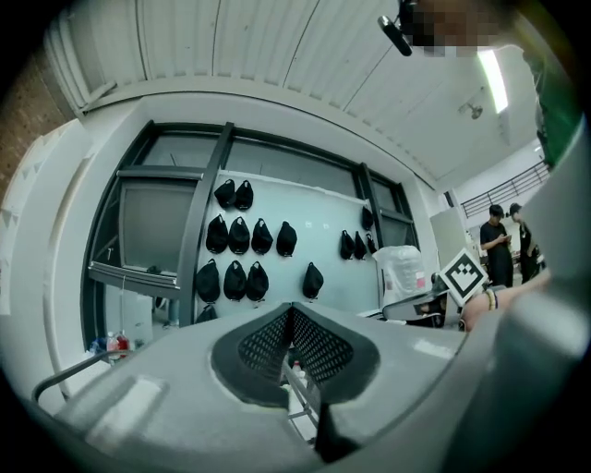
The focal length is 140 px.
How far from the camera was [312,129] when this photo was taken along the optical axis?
1.278 m

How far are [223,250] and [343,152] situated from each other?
67.74 inches

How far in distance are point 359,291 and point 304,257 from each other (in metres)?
0.658

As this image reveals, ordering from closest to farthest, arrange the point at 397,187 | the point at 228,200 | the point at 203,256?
the point at 203,256
the point at 228,200
the point at 397,187

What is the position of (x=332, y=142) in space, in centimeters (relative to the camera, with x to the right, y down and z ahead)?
(45.8, -105.3, 143.0)

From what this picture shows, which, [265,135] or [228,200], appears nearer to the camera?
[228,200]

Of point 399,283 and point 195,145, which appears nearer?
point 399,283

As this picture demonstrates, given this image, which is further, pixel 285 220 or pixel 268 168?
pixel 268 168

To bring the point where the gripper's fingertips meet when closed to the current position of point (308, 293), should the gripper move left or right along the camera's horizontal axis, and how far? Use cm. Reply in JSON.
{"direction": "right", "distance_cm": 10.6}

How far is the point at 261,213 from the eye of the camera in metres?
1.087

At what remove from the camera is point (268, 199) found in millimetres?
1145

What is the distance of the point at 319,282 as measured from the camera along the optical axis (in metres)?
0.963

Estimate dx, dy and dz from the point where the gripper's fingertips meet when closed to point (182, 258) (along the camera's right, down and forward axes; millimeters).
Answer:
(-681, 101, 596)

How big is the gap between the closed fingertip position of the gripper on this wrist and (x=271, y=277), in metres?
0.917

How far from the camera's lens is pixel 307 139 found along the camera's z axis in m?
1.402

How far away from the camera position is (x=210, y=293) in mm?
734

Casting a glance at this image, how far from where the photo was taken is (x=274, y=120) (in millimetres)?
1168

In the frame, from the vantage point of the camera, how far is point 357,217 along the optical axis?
145.5cm

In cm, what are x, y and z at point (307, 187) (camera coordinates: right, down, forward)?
(13.0, -44.5, 131.2)

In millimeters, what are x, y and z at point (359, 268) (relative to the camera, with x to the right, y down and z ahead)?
(646, 349, 1266)

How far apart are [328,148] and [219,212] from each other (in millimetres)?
1416

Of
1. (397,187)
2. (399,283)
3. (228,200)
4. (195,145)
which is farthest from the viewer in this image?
(397,187)

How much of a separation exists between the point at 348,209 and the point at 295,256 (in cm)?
81.6

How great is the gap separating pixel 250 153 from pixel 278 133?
37.5 centimetres

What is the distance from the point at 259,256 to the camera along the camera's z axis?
3.238ft

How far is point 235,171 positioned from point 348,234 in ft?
3.968

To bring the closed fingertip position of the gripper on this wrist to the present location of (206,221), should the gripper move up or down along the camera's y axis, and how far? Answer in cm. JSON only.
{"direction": "up", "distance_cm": 13.4}
